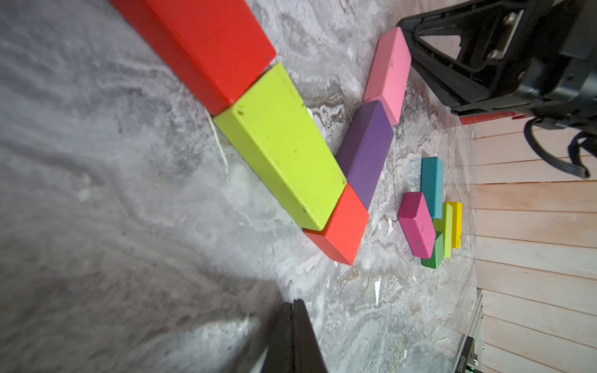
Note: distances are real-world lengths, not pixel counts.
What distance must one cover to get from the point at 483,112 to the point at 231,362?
23.2 centimetres

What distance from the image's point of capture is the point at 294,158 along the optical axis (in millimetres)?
81

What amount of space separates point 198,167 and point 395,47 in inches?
5.93

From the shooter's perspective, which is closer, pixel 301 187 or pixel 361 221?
pixel 301 187

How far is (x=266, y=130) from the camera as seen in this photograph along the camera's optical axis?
72 mm

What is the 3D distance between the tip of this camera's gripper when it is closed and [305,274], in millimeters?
16

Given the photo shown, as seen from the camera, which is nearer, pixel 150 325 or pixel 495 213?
pixel 150 325

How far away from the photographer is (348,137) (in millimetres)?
124

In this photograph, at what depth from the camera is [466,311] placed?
1.388 feet

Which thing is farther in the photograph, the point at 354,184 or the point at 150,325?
the point at 354,184

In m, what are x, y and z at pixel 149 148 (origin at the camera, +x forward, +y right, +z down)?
(0.062, -0.042, -0.012)

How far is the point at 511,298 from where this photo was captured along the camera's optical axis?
0.543m

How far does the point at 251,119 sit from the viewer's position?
0.223ft

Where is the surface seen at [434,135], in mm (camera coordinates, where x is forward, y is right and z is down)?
(259, 176, -64)

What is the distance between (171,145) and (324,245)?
77 mm

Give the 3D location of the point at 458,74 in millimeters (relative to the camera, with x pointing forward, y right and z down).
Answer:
(153, 121, -80)

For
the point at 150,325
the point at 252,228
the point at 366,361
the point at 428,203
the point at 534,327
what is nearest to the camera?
the point at 150,325

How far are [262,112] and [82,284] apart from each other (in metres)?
0.066

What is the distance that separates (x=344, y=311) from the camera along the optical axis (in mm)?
129

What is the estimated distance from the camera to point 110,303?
56 mm

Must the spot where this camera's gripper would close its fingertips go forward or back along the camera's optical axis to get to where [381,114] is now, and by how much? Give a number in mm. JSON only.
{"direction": "forward", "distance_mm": 35}

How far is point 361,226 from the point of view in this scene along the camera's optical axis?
0.114 meters

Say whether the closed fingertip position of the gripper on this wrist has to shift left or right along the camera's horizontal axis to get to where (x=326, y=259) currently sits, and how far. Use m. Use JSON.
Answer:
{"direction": "right", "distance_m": 0.019}

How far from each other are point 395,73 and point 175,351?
0.593 ft

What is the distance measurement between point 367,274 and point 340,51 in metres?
0.139

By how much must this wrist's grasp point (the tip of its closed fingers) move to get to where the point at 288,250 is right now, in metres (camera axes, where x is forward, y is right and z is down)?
(0.003, -0.002, -0.024)

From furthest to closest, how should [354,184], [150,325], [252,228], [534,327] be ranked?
[534,327], [354,184], [252,228], [150,325]
